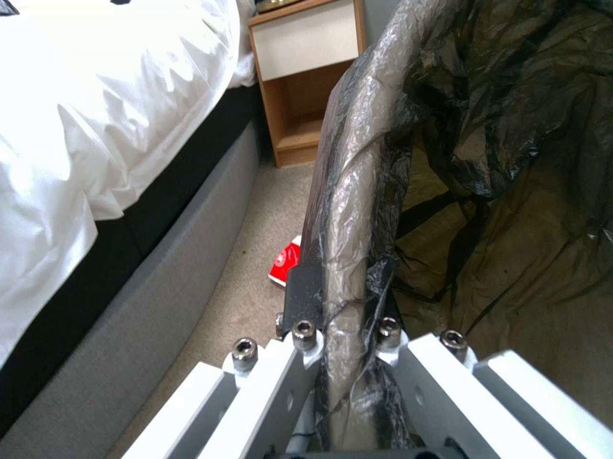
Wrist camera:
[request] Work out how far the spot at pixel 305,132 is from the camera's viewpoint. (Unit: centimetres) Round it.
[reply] 122
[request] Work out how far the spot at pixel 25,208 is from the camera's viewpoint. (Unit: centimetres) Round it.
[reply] 34
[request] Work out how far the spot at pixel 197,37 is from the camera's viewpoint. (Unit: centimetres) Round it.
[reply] 70
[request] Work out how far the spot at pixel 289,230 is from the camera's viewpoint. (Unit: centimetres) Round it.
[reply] 89
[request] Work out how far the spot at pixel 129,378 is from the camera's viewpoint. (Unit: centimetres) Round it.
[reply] 53
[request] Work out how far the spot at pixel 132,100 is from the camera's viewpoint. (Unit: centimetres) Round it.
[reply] 54
